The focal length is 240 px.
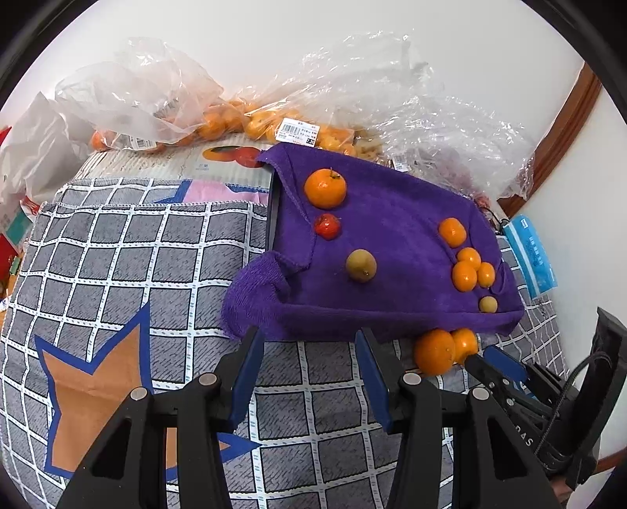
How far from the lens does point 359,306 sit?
20.0 cm

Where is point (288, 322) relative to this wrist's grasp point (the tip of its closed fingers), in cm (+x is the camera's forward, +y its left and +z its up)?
(2.0, 1.3, 0.3)

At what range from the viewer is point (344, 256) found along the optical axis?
22.4cm

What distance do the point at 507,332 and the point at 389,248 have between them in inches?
8.14

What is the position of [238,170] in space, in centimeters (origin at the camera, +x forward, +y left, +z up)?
(25.8, 8.3, 12.0)

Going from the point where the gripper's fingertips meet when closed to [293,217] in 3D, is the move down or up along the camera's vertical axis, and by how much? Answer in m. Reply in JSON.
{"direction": "up", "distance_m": 0.086}

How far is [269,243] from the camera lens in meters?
0.190

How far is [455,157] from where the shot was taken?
0.285 meters

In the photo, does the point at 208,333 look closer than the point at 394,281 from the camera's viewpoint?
Yes

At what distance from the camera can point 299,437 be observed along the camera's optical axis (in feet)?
0.439

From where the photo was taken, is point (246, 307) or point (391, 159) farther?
point (391, 159)

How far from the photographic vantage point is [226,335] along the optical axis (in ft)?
0.508

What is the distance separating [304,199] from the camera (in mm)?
246

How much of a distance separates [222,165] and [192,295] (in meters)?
0.170

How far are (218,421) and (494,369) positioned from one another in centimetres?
20.3

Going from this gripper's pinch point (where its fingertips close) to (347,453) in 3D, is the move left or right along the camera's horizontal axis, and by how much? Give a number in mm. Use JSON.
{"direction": "right", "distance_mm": 27}

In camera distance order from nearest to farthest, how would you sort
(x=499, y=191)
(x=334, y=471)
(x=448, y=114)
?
(x=334, y=471), (x=448, y=114), (x=499, y=191)

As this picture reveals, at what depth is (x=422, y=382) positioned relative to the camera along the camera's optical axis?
0.236ft

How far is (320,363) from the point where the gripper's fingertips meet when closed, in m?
0.053

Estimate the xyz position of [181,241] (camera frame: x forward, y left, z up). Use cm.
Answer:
(18.8, 11.1, 2.6)

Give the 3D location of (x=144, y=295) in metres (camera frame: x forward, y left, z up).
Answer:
(0.156, 0.128, -0.018)

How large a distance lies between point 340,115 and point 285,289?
0.282m

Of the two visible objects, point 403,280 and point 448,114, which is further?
point 448,114

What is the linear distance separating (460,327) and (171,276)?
0.260 meters

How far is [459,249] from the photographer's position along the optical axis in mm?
290

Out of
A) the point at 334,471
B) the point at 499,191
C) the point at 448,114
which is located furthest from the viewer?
the point at 499,191

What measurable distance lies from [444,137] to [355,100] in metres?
0.143
